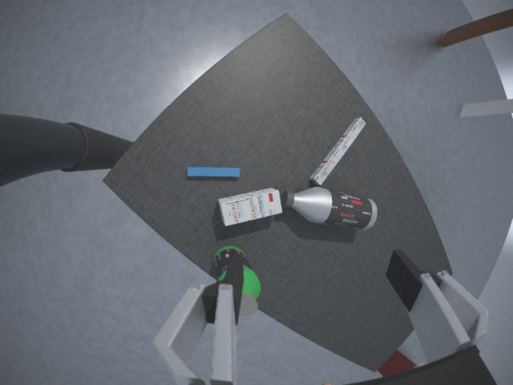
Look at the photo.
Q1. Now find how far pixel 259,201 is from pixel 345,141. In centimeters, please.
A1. 22 cm

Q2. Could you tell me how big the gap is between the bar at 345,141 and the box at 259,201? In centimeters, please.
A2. 8 cm

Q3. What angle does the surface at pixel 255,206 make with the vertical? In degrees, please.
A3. 90°

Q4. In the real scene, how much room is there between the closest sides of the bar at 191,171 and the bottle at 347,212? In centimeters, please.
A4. 8 cm

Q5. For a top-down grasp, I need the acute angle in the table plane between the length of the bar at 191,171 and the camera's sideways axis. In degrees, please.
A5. 2°

